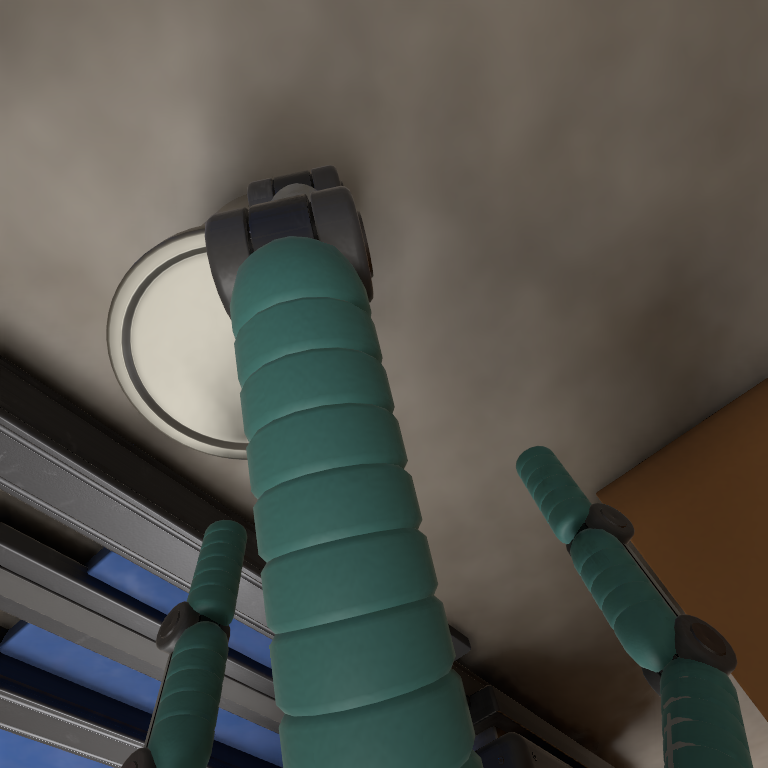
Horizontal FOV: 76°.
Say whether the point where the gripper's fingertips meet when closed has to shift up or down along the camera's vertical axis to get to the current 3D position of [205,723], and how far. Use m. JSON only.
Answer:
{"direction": "down", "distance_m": 0.075}

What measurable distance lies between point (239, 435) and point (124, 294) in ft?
0.20

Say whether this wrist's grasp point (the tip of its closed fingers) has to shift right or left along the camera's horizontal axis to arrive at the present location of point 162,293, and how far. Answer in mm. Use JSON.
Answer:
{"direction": "left", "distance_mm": 62}

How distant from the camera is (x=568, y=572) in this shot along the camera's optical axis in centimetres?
42.6

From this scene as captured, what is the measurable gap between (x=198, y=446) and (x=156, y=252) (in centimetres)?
7.0

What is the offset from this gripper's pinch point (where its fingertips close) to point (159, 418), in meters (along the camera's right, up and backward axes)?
(-0.071, 0.002, 0.003)

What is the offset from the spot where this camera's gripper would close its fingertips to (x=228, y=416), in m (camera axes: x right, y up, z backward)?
(-0.048, 0.002, -0.001)

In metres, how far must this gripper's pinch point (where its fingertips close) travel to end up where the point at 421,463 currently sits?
0.18

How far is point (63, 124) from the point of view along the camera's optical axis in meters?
0.23

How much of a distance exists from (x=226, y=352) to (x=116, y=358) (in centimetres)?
3.5

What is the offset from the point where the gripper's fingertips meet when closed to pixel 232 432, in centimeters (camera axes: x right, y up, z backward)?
(-4.8, -0.4, -0.4)

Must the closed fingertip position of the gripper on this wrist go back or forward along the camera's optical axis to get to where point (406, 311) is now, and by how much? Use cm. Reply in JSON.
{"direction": "forward", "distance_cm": 12.0}

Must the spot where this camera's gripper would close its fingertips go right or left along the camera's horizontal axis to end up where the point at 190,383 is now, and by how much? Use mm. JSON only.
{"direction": "left", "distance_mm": 59}

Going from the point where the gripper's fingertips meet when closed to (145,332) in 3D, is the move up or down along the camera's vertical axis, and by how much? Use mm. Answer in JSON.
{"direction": "up", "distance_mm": 30}

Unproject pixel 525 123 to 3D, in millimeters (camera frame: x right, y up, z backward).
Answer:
(73, 135, -255)

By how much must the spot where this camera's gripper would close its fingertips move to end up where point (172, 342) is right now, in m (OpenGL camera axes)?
(-0.062, 0.027, 0.013)

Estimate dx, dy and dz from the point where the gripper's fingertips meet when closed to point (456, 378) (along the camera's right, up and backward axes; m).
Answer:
(0.055, 0.017, -0.146)

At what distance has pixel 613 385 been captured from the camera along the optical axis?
1.114ft

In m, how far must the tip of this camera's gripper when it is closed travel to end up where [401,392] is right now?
0.15

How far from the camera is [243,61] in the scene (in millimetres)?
228
